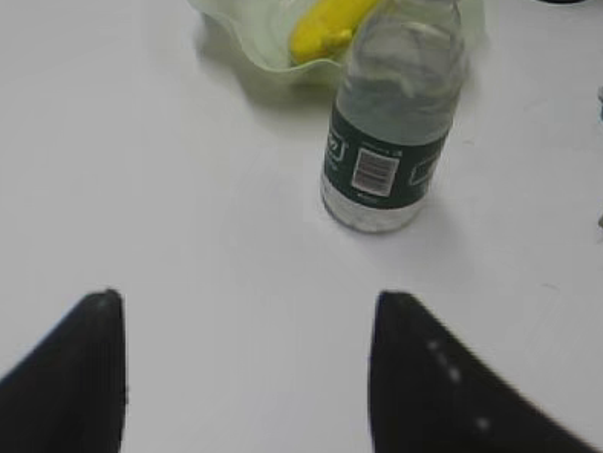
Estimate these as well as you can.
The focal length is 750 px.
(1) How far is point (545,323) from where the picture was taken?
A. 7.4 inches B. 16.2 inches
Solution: B. 16.2 inches
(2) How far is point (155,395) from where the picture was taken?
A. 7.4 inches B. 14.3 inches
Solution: B. 14.3 inches
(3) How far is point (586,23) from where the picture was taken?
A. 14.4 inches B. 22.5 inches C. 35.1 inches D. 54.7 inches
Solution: B. 22.5 inches
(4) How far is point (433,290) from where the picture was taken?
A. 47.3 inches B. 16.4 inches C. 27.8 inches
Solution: B. 16.4 inches
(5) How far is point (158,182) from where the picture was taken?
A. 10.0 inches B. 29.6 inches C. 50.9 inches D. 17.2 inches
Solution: D. 17.2 inches
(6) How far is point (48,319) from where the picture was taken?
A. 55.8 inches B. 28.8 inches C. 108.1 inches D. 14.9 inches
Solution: D. 14.9 inches
